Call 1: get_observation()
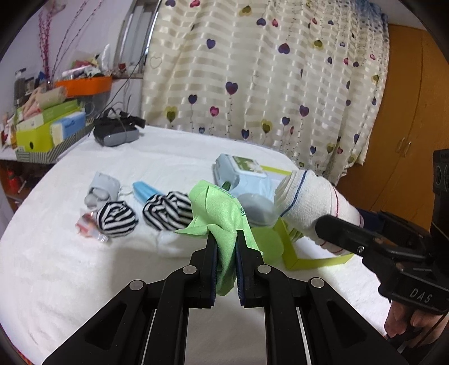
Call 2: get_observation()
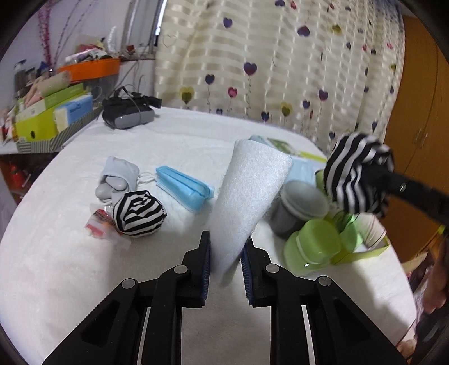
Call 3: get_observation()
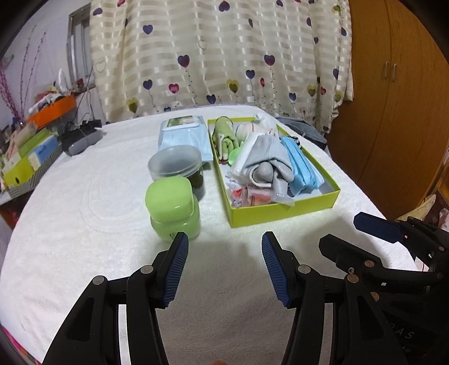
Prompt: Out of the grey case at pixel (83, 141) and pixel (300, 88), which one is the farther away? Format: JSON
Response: {"result": "pixel (300, 88)"}

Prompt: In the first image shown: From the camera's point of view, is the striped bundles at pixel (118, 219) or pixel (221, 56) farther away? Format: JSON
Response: {"result": "pixel (221, 56)"}

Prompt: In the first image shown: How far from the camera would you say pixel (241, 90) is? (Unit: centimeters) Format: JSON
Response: {"result_cm": 68.5}

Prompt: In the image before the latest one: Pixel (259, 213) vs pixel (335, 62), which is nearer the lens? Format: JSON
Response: {"result": "pixel (259, 213)"}

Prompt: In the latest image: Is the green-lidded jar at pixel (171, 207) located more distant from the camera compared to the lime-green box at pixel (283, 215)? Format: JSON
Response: {"result": false}

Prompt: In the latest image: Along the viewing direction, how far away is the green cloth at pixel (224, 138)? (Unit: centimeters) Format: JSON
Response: {"result_cm": 25.7}

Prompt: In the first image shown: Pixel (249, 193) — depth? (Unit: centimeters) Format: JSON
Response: {"result_cm": 27.2}

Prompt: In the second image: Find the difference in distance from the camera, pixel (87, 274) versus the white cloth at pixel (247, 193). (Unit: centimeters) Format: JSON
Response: {"result_cm": 2.5}

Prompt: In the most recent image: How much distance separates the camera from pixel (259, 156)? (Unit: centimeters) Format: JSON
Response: {"result_cm": 20.4}

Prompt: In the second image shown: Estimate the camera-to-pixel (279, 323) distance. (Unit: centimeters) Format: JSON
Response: {"result_cm": 4.5}

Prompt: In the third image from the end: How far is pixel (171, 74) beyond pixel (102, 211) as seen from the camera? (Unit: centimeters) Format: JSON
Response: {"result_cm": 38.5}

